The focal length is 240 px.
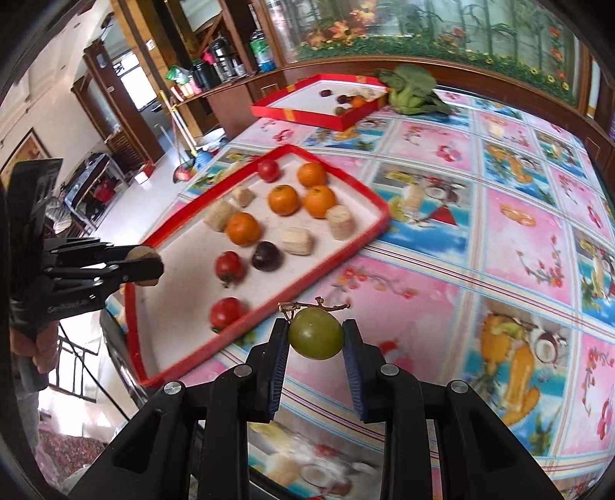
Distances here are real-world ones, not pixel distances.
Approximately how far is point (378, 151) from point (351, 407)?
31.4 cm

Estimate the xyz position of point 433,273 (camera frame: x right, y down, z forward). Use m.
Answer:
(0.106, 0.007, 0.191)

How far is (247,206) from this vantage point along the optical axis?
29.2cm

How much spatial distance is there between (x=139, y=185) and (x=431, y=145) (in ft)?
11.454

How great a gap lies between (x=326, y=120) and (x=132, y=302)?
0.406m

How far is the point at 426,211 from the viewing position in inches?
8.99

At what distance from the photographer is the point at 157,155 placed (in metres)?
2.712

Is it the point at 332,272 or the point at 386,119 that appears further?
the point at 386,119

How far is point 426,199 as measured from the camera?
23.7 centimetres

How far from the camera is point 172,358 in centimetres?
19.8

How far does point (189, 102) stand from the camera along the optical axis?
1458 millimetres

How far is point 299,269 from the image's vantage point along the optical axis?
222mm

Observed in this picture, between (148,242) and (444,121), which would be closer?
(148,242)

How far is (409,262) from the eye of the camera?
20.3cm

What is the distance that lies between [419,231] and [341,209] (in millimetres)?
81

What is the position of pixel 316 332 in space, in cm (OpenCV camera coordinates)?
(0.1, 3.1, 10.6)

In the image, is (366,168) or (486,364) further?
(366,168)

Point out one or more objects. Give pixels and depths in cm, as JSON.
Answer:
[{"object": "green fruit", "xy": [316, 334], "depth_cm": 10.6}]
